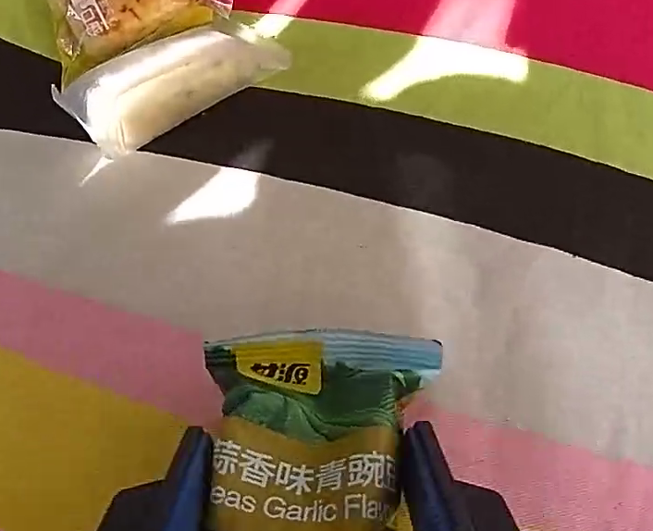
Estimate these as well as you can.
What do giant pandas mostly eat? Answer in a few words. Mostly bamboo
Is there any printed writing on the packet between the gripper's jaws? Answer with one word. Yes
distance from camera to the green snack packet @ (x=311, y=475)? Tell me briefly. It's roughly 0.101m from the lens.
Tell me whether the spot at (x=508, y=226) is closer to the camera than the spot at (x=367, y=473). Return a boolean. False
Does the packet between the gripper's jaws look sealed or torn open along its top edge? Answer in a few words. Sealed shut
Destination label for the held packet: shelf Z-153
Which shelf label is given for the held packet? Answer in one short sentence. The held packet should go to shelf Z-153.
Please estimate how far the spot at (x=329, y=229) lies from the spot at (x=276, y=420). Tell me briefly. Best guess: 0.072m.
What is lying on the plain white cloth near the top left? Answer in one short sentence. The cloth isn't plain white but has broad stripes in several colours, and wrapped items are lying on it there.
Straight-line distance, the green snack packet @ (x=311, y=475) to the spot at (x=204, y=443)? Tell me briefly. Looks like 0.022m.
